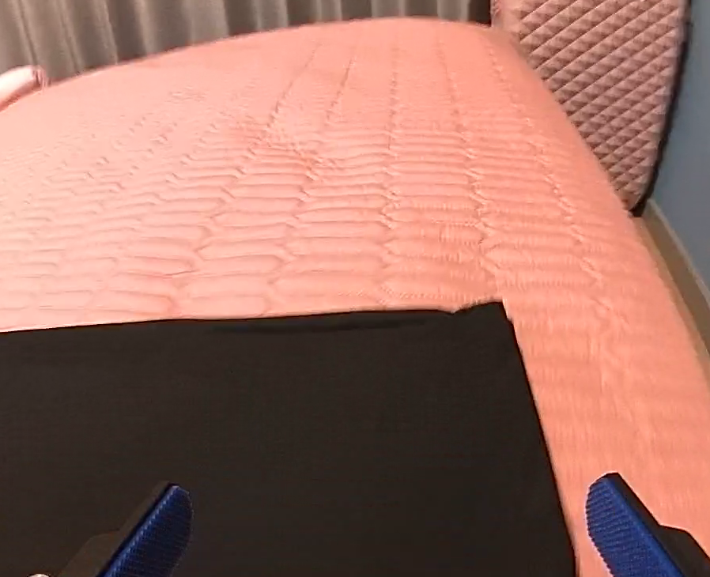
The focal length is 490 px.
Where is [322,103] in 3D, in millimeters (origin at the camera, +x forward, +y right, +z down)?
(500, -37, -198)

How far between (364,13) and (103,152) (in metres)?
0.99

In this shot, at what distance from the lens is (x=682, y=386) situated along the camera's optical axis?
0.21 meters

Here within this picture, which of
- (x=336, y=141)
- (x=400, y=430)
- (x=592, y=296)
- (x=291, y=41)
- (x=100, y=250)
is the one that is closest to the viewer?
(x=400, y=430)

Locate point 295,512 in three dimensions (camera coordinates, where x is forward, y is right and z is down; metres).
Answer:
(0.179, -0.025, 0.087)

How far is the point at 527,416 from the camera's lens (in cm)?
20.5

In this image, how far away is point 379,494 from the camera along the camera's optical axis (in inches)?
7.21

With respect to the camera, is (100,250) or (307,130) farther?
(307,130)

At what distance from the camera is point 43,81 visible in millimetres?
1022

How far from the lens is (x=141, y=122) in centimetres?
53.7

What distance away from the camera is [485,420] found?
0.681ft

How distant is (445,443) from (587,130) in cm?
105.7

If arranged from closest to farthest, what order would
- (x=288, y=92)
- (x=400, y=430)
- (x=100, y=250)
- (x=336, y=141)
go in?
1. (x=400, y=430)
2. (x=100, y=250)
3. (x=336, y=141)
4. (x=288, y=92)

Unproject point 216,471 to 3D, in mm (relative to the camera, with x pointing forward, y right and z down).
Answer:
(197, -61, 78)

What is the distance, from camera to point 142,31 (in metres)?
1.19

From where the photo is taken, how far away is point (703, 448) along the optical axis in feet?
0.59

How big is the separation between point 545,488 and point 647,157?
3.740 feet

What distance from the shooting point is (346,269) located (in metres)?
0.29

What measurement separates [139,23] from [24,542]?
56.44 inches

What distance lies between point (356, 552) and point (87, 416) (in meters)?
0.16

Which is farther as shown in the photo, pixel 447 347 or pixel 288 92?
pixel 288 92

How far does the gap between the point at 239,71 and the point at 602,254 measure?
22.00 inches

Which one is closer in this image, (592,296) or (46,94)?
(592,296)
